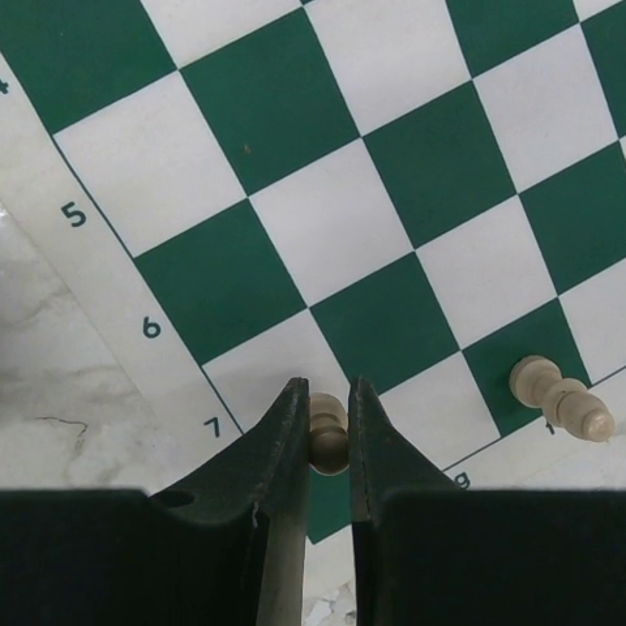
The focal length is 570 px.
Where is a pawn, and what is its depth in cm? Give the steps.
Pixel: (547, 391)
Endpoints: (548, 421), (577, 380)
Span in pixels = sqrt((577 - 548)^2 + (421 - 380)^2) = 50 px
True span ≈ 1.5 cm
Distance = focal length * true span / span in pixels = 570 * 1.5 / 50 = 17.1 cm
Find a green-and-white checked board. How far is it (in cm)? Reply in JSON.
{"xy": [404, 192], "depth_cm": 16.9}
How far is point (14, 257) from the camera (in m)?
0.154
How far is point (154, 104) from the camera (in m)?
0.150
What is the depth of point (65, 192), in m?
0.151
